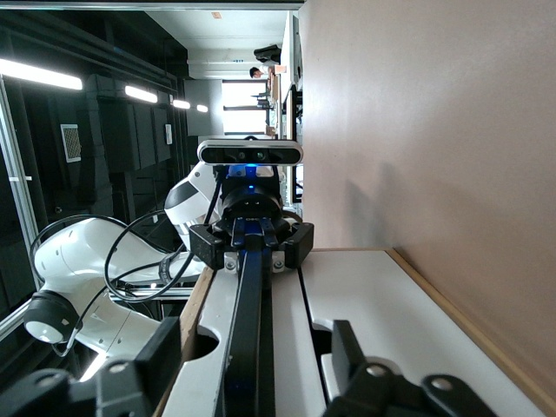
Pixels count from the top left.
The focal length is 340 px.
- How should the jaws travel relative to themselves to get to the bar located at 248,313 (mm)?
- It's 6 millimeters left, 2 millimeters up and 19 millimeters forward.
